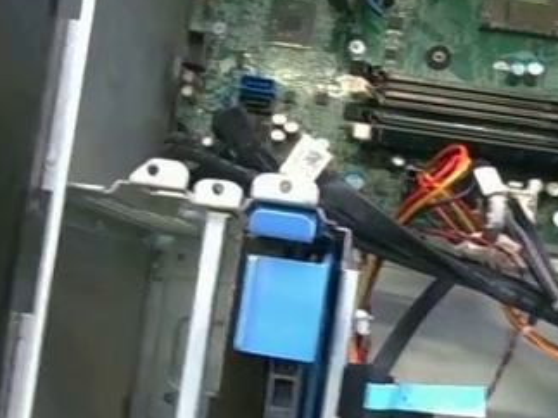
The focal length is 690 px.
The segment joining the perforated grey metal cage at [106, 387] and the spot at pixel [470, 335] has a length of 171 millimeters.
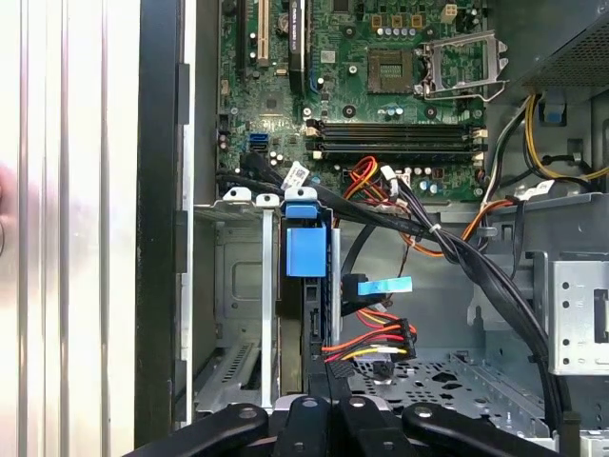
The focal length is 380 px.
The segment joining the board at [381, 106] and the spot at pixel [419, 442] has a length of 300 millimeters.
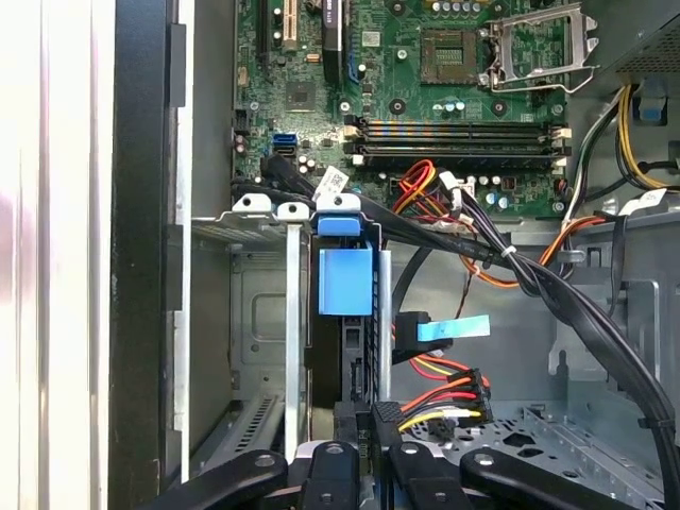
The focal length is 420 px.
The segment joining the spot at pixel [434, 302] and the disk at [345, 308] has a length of 173 millimeters.
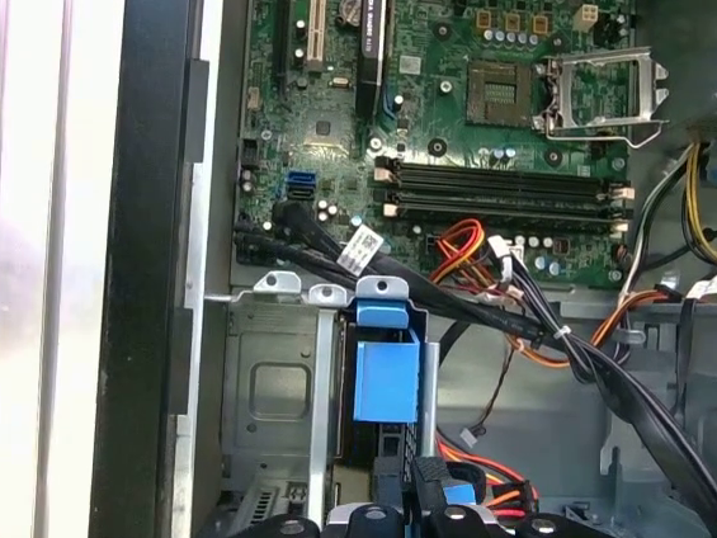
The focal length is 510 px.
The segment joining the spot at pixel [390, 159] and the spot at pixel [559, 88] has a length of 120 millimeters.
